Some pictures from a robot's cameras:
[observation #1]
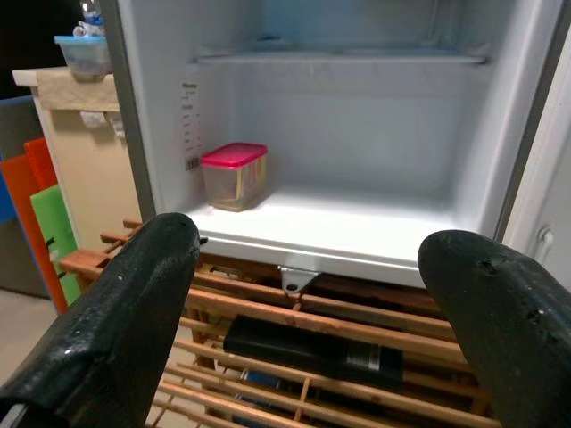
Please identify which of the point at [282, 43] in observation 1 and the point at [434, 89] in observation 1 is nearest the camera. The closer one is the point at [434, 89] in observation 1.
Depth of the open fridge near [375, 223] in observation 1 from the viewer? Around 436 mm.
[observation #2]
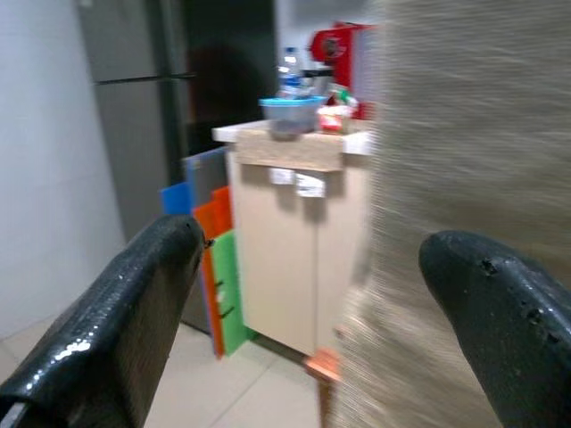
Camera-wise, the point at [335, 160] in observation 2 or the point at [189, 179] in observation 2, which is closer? It's the point at [335, 160] in observation 2.
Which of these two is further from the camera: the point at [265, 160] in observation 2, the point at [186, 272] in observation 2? Farther: the point at [265, 160] in observation 2
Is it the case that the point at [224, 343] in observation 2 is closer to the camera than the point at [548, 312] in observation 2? no
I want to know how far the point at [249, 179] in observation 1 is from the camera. Maybe 467 mm.
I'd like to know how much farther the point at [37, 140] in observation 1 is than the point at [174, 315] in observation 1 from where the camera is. Around 927 mm, I think.
